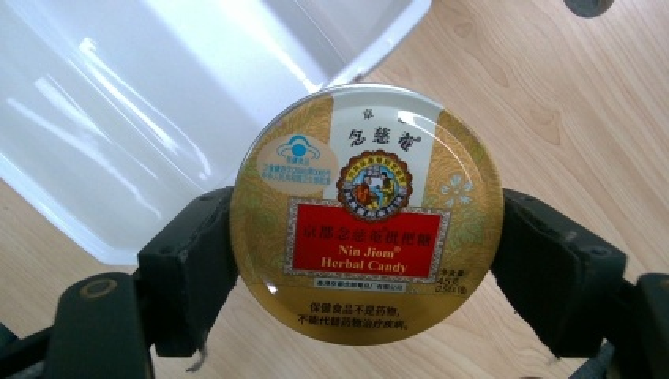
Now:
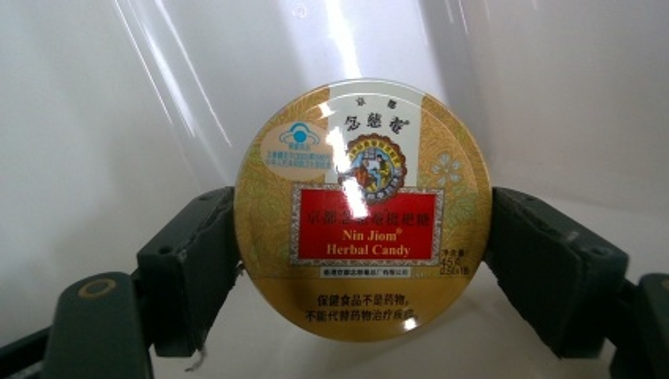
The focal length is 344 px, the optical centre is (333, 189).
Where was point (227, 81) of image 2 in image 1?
[157, 87]
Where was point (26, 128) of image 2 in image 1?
[49, 163]
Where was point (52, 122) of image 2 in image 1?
[63, 153]
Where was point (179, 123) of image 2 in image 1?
[137, 124]
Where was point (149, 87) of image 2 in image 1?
[111, 109]
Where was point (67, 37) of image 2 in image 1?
[54, 98]
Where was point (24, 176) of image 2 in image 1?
[58, 193]
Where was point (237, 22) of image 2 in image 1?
[149, 50]
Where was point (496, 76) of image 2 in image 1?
[325, 14]
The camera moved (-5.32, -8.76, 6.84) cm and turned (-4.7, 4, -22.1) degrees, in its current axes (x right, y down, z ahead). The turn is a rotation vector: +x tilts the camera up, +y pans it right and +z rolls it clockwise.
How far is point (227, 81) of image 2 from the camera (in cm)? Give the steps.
In image 1: (157, 87)
Lens distortion: small
With the camera's turn undone = (157, 87) rotated by (4.7, -4, 22.1) degrees = (181, -17)
Disparity in y = -17 - 81 = -98 px
Pixels from centre = -17 - 189 = -206 px
Depth = (focal length × move down - pixels from centre × move ahead) / disparity = (344 × (-8.76) - (-206) × 6.84) / (-98) = (-3013.44 - (-1409.04)) / (-98) = -1604.4 / (-98) = 16.4 cm
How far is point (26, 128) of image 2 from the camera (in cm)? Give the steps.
In image 1: (49, 163)
Lens distortion: small
With the camera's turn undone = (49, 163) rotated by (4.7, -4, 22.1) degrees = (39, 13)
Disparity in y = 13 - 128 = -115 px
Pixels from centre = 13 - 189 = -176 px
Depth = (focal length × move down - pixels from centre × move ahead) / disparity = (344 × (-8.76) - (-176) × 6.84) / (-115) = (-3013.44 - (-1203.84)) / (-115) = -1809.6 / (-115) = 15.7 cm
